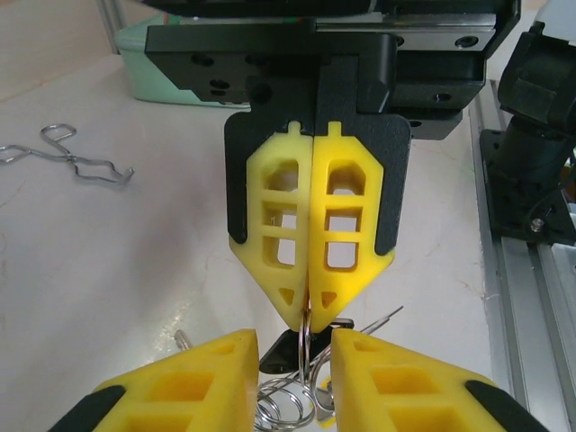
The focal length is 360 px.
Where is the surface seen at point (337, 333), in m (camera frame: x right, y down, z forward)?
(0.012, 0.029, 0.086)

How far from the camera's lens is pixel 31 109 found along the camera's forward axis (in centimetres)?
54.5

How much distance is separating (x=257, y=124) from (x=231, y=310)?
0.20 meters

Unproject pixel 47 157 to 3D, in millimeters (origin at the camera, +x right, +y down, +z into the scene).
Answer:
(-300, -72, 436)

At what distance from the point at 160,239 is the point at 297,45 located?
0.894 ft

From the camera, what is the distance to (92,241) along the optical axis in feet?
1.07

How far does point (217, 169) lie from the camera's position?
414 mm

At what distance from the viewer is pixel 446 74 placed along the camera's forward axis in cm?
11.3

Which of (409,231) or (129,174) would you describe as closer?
(409,231)

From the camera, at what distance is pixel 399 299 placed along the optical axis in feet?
0.91

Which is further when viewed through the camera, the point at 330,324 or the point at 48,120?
the point at 48,120

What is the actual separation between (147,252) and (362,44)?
0.28m

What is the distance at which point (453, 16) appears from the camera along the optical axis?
94mm

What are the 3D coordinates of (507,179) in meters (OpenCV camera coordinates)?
(0.231, -0.038, 0.370)

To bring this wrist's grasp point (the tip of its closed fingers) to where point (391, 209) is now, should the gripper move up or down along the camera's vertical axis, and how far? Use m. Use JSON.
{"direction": "up", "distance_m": 0.037}

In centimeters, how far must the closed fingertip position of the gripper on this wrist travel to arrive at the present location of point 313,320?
1.8

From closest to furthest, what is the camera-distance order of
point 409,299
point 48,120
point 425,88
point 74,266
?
point 425,88
point 409,299
point 74,266
point 48,120

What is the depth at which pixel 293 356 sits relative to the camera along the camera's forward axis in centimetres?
11.6

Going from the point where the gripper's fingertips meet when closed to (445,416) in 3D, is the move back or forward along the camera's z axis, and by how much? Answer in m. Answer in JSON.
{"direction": "back", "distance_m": 0.035}

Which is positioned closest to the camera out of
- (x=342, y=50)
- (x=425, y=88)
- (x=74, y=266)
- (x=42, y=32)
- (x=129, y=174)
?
(x=342, y=50)

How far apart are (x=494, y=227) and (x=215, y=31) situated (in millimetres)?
323

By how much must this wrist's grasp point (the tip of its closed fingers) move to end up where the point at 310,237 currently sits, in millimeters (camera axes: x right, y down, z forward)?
(5, -29, 10)

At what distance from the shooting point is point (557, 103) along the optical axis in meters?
0.29

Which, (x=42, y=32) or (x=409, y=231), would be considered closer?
(x=409, y=231)

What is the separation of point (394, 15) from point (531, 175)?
33.7cm

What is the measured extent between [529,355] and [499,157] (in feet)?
0.71

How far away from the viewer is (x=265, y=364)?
0.384 feet
